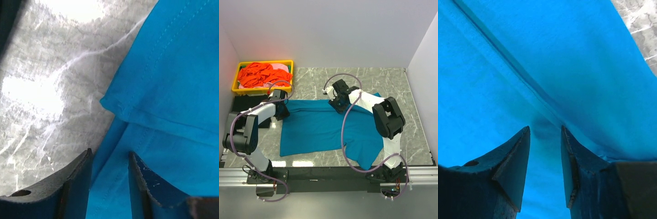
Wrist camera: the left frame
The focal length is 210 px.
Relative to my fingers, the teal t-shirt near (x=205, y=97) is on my right.
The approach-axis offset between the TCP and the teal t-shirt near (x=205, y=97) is 23 millimeters.
